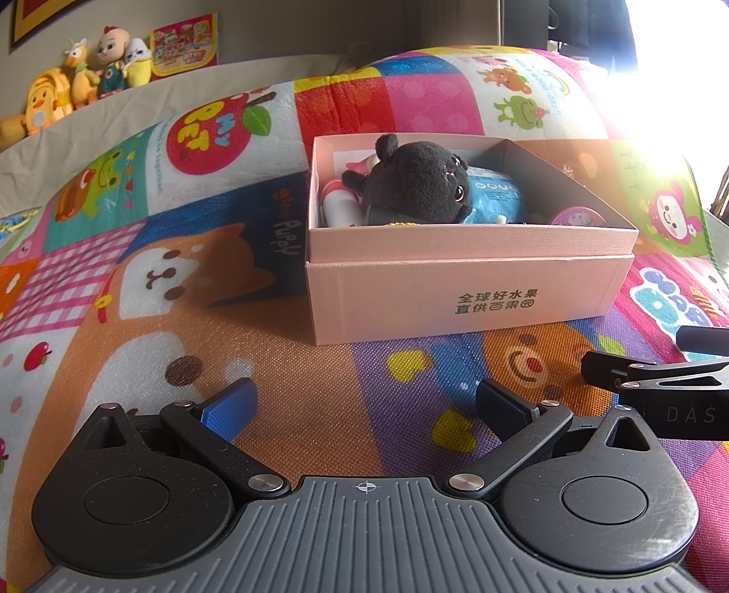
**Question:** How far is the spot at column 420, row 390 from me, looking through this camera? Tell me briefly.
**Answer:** The spot at column 420, row 390 sits about 15.8 centimeters away.

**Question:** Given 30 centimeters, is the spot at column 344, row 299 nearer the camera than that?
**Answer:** yep

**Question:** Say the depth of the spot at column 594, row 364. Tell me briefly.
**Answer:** I'd estimate 14.5 centimeters.

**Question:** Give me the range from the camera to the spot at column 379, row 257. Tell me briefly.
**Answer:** The spot at column 379, row 257 sits about 15.1 centimeters away.

